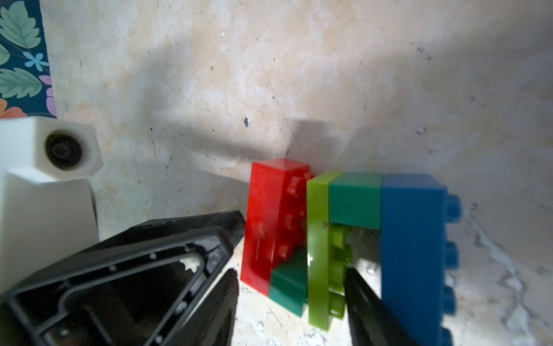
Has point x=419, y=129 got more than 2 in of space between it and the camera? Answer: yes
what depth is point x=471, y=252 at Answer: approximately 3.3 in
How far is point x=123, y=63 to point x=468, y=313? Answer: approximately 13.4 in
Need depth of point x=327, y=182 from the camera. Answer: approximately 3.3 in
